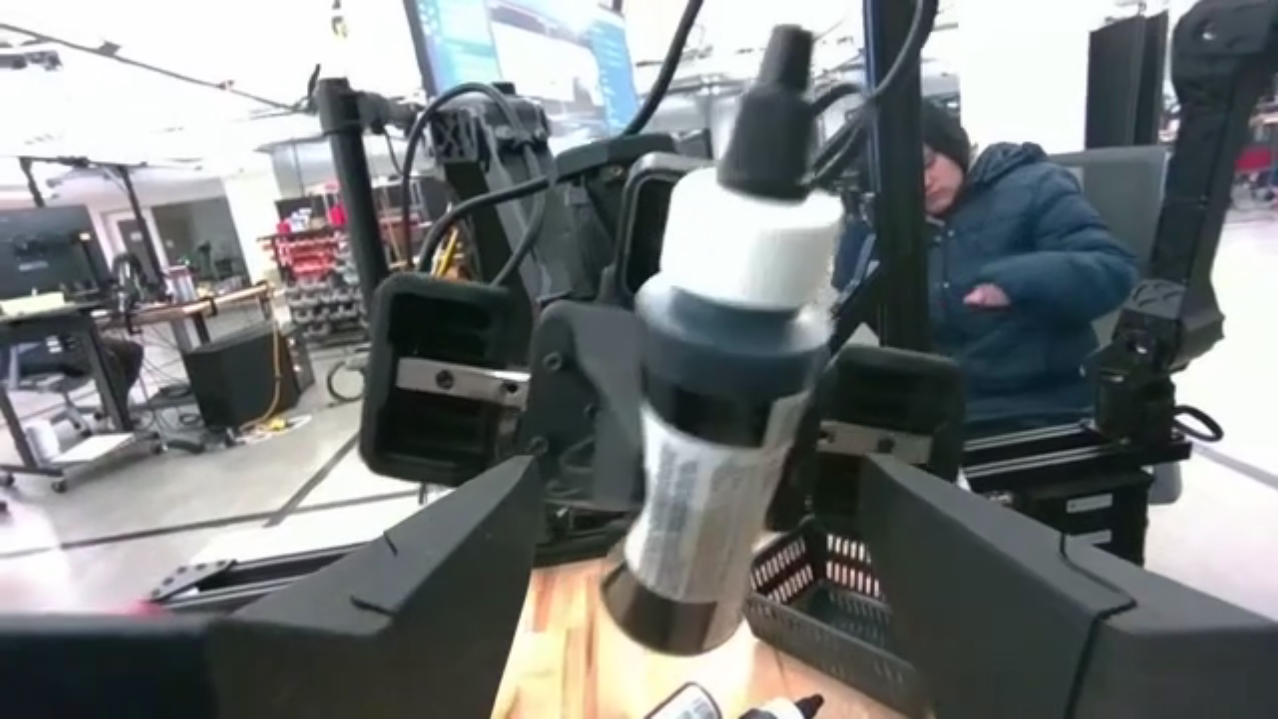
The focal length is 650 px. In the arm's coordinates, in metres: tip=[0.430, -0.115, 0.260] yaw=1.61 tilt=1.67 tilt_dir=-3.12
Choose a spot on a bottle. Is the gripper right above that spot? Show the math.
Bottle: at (709, 380)
Where the gripper would land: (704, 478)
Offset right in the picture ≈ 0.003 m
Offset up in the picture ≈ -0.004 m
Picture right, in the arm's axes = (cos(yaw), sin(yaw)) = (cos(1.61), sin(1.61)) = (-0.039, 0.999)
Picture up, in the arm's axes = (-sin(yaw), cos(yaw)) = (-0.999, -0.039)
Move = offset right · picture right + offset up · picture up = 0.003 · (-0.039, 0.999) + (-0.004) · (-0.999, -0.039) = (0.004, 0.003) m
New position = tip + move = (0.430, -0.115) + (0.004, 0.003) = (0.434, -0.112) m
Distance to move = √(0.004² + 0.003²) = 0.005 m
Lined up (within 0.02 m)? 0.005 < 0.02, so yes
